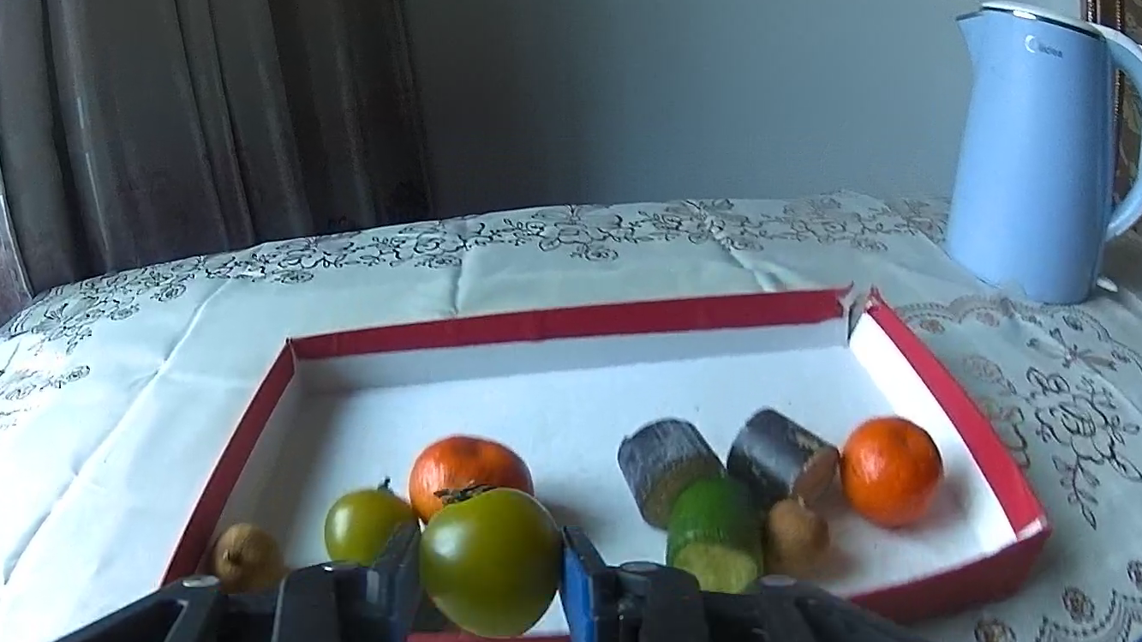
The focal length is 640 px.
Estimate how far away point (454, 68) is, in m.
1.15
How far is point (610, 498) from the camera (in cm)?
25.4
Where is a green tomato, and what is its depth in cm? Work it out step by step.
Position in the image: (489, 549)
Opposite edges: (490, 490), (490, 636)
Size in the image = 636 - 490 = 146 px
True size ≈ 3.3 cm
Distance = focal length * true size / size in the image = 640 * 3.3 / 146 = 14.5 cm
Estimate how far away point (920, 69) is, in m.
0.79
